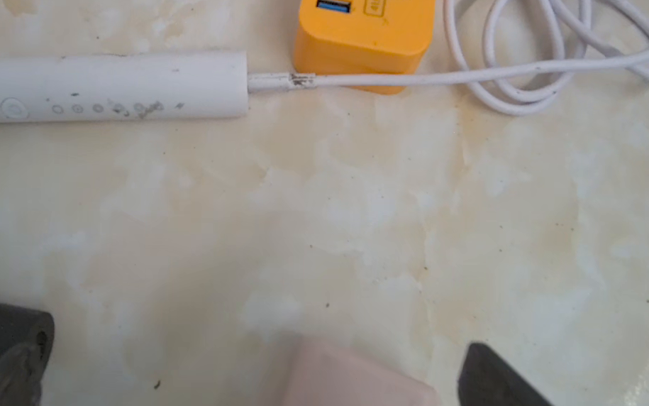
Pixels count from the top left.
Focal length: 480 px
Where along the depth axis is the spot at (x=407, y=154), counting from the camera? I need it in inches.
About 7.5 in.
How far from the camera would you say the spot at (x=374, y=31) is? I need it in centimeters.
The depth is 16.8 cm.
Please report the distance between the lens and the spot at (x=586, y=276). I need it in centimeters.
Looks like 19.1 cm.
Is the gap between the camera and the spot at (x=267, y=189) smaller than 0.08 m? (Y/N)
N
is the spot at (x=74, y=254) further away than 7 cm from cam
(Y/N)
Y
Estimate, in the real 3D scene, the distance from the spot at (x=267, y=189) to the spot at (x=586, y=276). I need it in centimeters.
Just about 11.5 cm.
